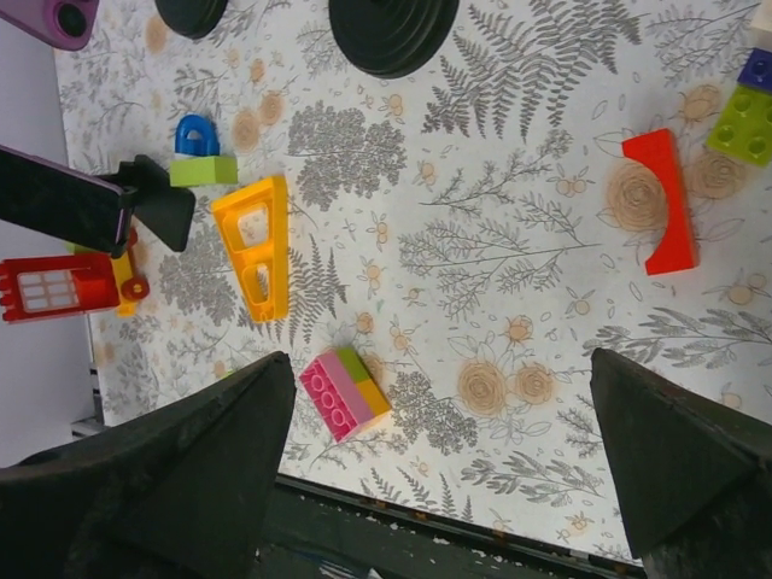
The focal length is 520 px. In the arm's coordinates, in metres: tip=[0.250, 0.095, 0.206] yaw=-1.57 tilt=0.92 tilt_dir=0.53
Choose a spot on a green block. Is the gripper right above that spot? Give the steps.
Green block: pixel (758, 115)
Where the gripper would land: (628, 291)
Error right in the picture ≈ 0.064 m
Error up in the picture ≈ 0.094 m
Picture right, in the arm's axes = (cos(yaw), sin(yaw)) = (cos(-1.57), sin(-1.57)) = (0.001, -1.000)
Picture up, in the arm's axes = (-sin(yaw), cos(yaw)) = (1.000, 0.001)
Move = error right * picture right + error up * picture up = 0.064 * (0.001, -1.000) + 0.094 * (1.000, 0.001) = (0.094, -0.064) m
Target = tip + move = (0.250, 0.095) + (0.094, -0.064) = (0.344, 0.031) m
Length of the move = sqrt(0.094^2 + (-0.064)^2) = 0.114 m
Lined up (within 0.02 m)? 0.114 >= 0.02, so no
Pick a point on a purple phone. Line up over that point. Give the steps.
Purple phone: pixel (69, 30)
Where the gripper would land: (628, 291)
Error right in the picture ≈ -0.216 m
Error up in the picture ≈ 0.134 m
Picture right, in the arm's axes = (cos(yaw), sin(yaw)) = (cos(-1.57), sin(-1.57)) = (0.001, -1.000)
Picture up, in the arm's axes = (-sin(yaw), cos(yaw)) = (1.000, 0.001)
Move = error right * picture right + error up * picture up = -0.216 * (0.001, -1.000) + 0.134 * (1.000, 0.001) = (0.134, 0.216) m
Target = tip + move = (0.250, 0.095) + (0.134, 0.216) = (0.384, 0.311) m
Length of the move = sqrt(0.134^2 + 0.216^2) = 0.254 m
Lined up to begin with (within 0.02 m)? 0.254 >= 0.02, so no
